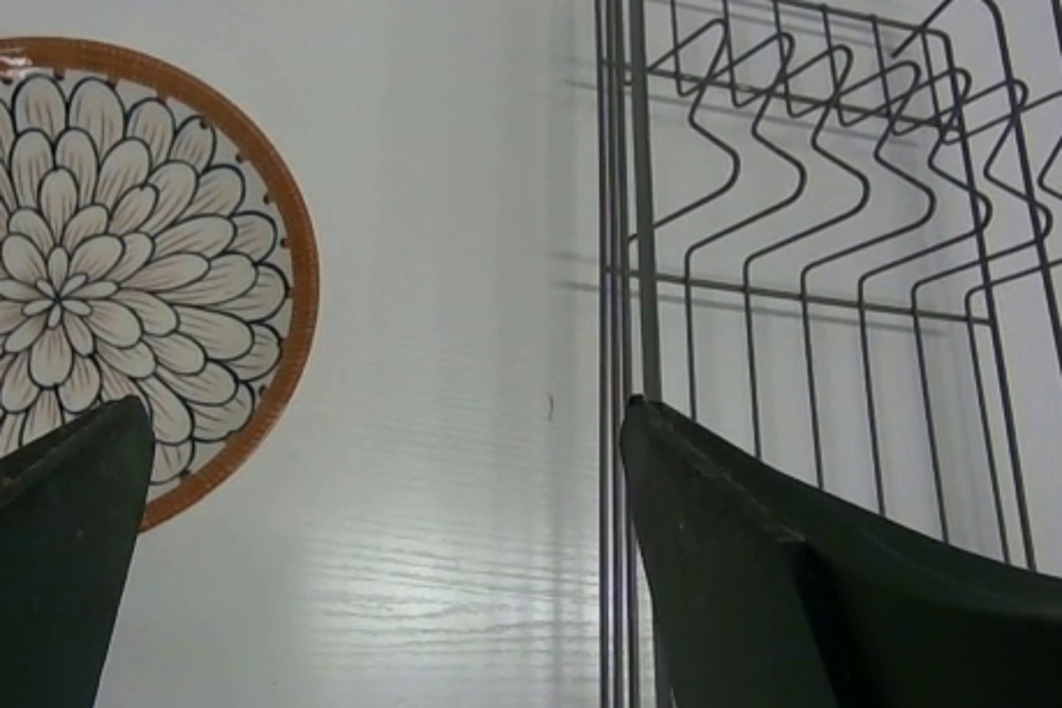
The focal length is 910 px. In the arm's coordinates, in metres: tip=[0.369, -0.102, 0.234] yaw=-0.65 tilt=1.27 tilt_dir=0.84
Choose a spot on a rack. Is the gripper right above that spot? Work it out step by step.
Rack: pixel (859, 260)
Where the gripper would land: (266, 568)
Offset right in the image: about 0.286 m
Offset up in the image: about 0.152 m
Image right, in the arm's axes = (cos(yaw), sin(yaw)) = (cos(-0.65), sin(-0.65)) = (0.796, -0.605)
Image up, in the arm's axes = (-sin(yaw), cos(yaw)) = (0.605, 0.796)
Move = offset right * image right + offset up * image up = 0.286 * (0.796, -0.605) + 0.152 * (0.605, 0.796) = (0.320, -0.052) m
New position = tip + move = (0.369, -0.102) + (0.320, -0.052) = (0.689, -0.154) m
Distance to move = sqrt(0.320^2 + (-0.052)^2) = 0.324 m
Lined up (within 0.02 m)? 0.324 >= 0.02, so no
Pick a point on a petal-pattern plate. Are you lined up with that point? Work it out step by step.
Petal-pattern plate: pixel (26, 232)
Where the gripper would land: (266, 568)
Offset right in the image: about -0.104 m
Offset up in the image: about 0.128 m
Image right, in the arm's axes = (cos(yaw), sin(yaw)) = (cos(-0.65), sin(-0.65)) = (0.796, -0.605)
Image up, in the arm's axes = (-sin(yaw), cos(yaw)) = (0.605, 0.796)
Move = offset right * image right + offset up * image up = -0.104 * (0.796, -0.605) + 0.128 * (0.605, 0.796) = (-0.005, 0.165) m
New position = tip + move = (0.369, -0.102) + (-0.005, 0.165) = (0.364, 0.063) m
Distance to move = sqrt((-0.005)^2 + 0.165^2) = 0.165 m
Lined up (within 0.02 m)? 0.165 >= 0.02, so no
